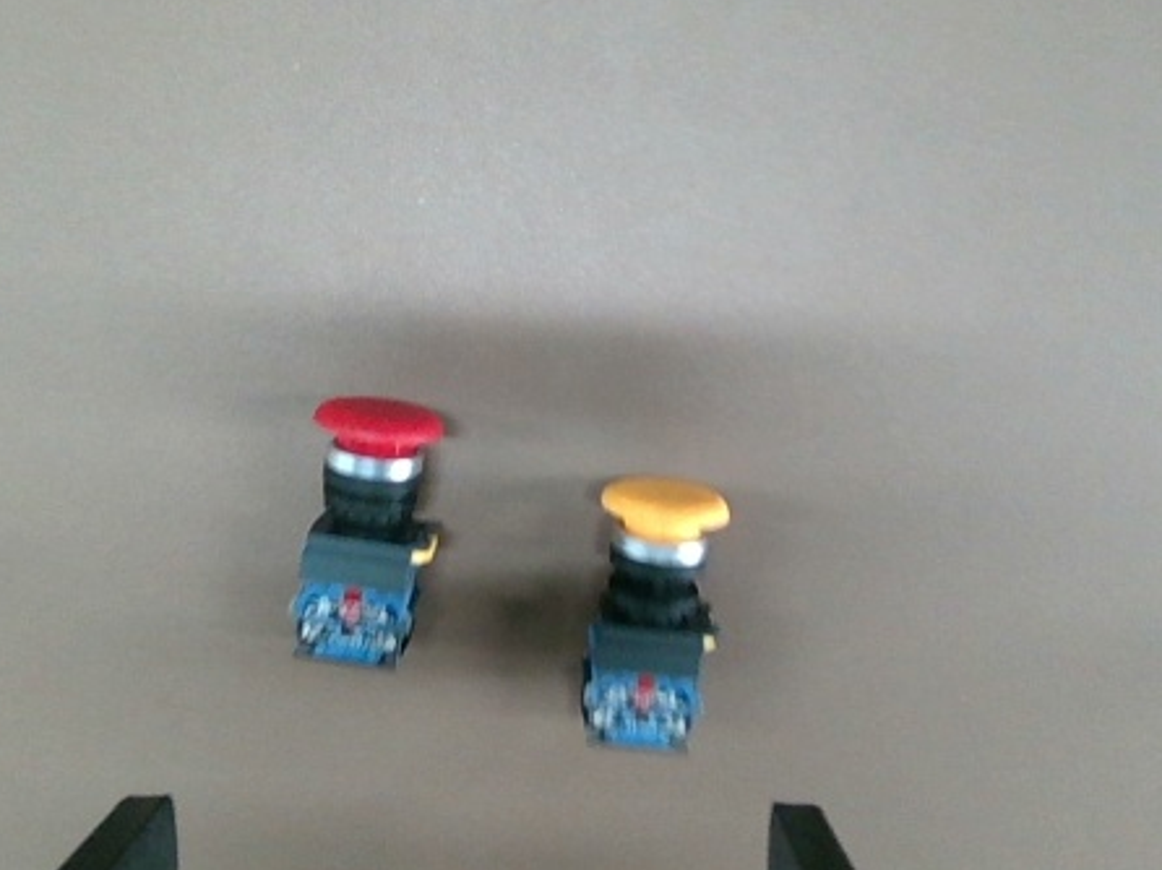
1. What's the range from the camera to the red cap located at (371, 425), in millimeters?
296
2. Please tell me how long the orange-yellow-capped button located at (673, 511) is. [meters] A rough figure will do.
0.04
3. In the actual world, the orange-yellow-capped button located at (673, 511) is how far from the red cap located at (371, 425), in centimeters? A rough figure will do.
9
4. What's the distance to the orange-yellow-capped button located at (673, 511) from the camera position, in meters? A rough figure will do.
0.30
